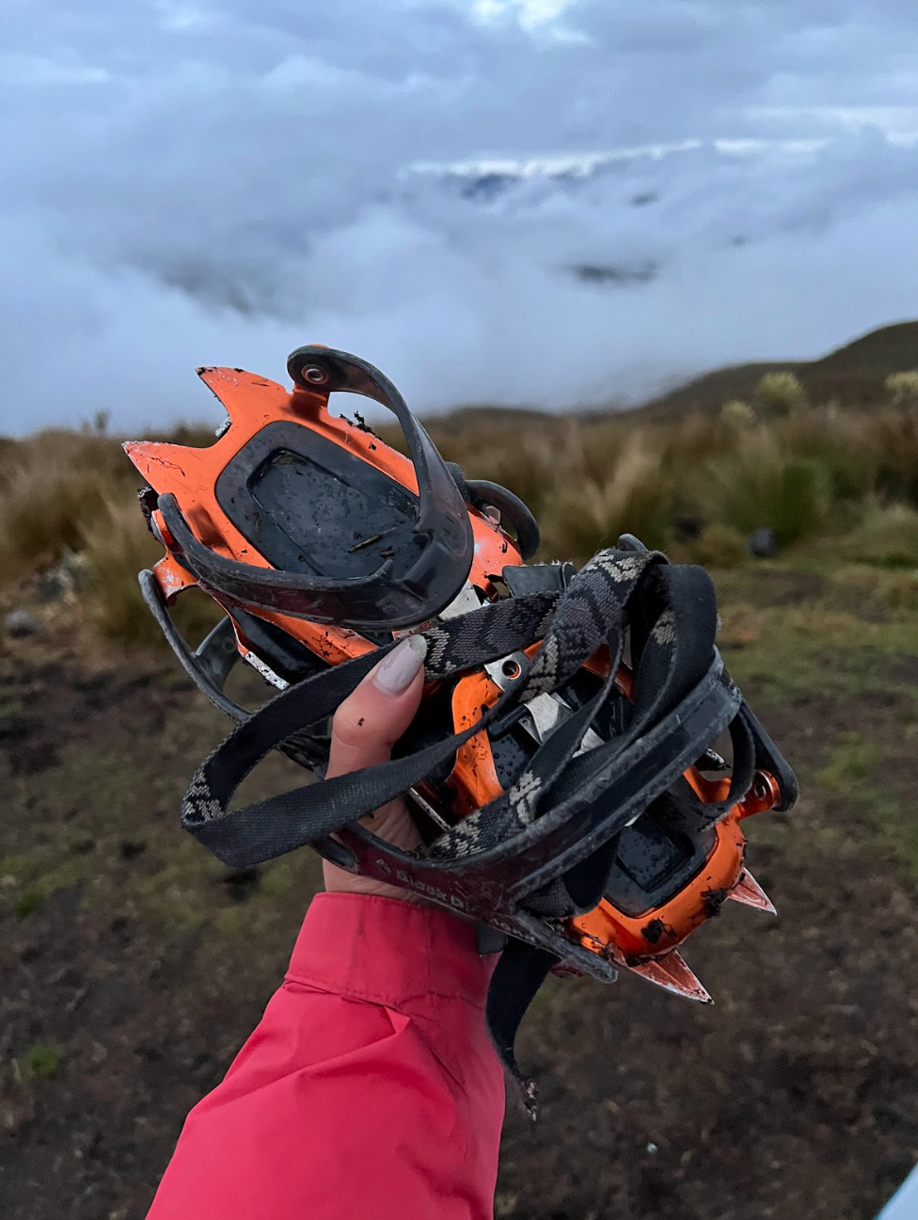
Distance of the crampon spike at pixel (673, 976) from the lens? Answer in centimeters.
42.3 cm
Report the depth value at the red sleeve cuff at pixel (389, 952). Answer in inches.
16.2 in
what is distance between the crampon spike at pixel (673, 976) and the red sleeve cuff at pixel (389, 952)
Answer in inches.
4.4 in
